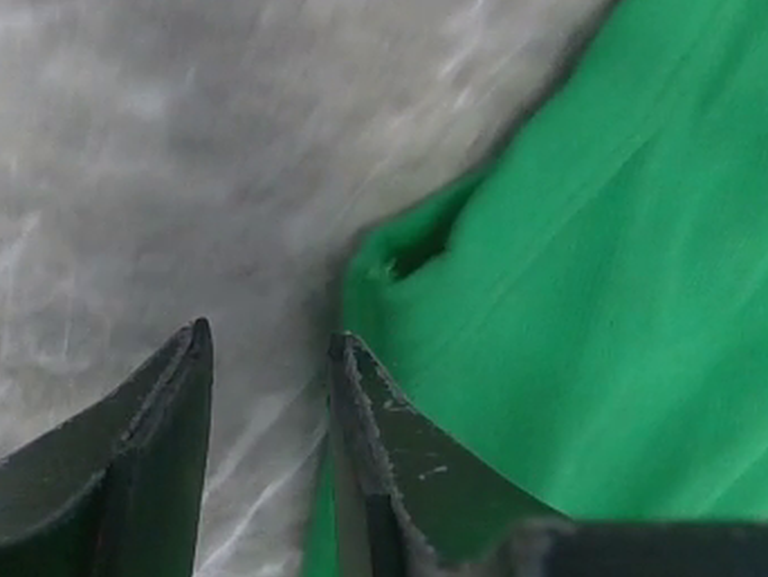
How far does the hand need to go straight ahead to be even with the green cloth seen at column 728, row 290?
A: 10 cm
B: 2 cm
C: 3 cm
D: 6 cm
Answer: C
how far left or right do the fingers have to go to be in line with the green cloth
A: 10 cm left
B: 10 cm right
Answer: B
